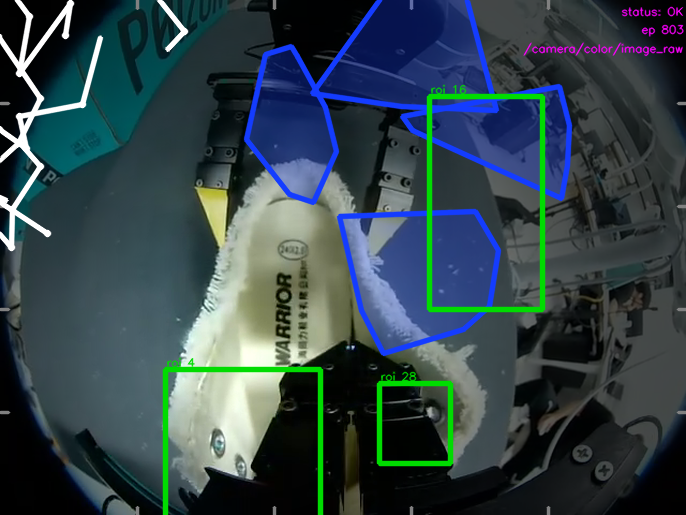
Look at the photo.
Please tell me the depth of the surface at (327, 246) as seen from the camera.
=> Around 12.8 cm.
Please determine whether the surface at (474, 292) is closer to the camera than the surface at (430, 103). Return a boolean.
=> False
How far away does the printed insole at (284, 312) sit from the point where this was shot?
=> Approximately 11.9 cm.
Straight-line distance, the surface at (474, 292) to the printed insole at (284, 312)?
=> It's about 18.0 cm.
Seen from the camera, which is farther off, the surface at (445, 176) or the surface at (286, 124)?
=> That's the surface at (445, 176).
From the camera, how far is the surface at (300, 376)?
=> It's about 7.7 cm away.
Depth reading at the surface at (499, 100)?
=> It's about 126.1 cm away.
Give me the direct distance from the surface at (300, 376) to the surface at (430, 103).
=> About 14.9 cm, straight-line.
